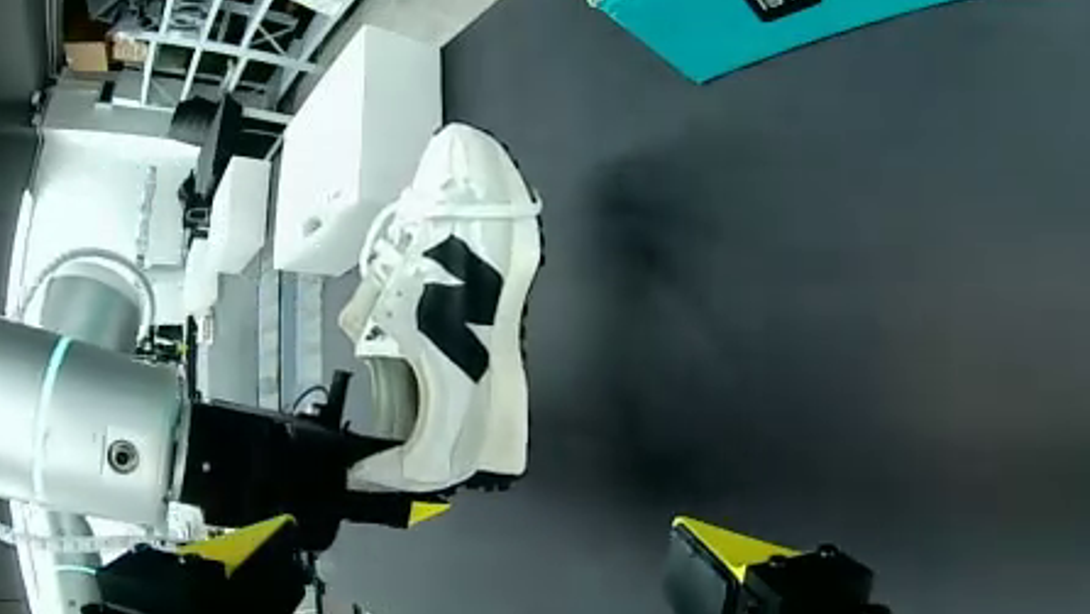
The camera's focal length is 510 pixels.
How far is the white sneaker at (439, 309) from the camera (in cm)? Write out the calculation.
True size ≈ 12.5 cm
Edge pixels: (349, 303), (522, 315)
Size in the image = √((522 - 349)² + (315 - 303)²) = 173 px
Depth = focal length × true size / size in the image = 510 × 12.5 / 173 = 36.8 cm
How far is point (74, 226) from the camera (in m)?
3.488
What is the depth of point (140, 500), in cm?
21.1
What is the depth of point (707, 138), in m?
0.403
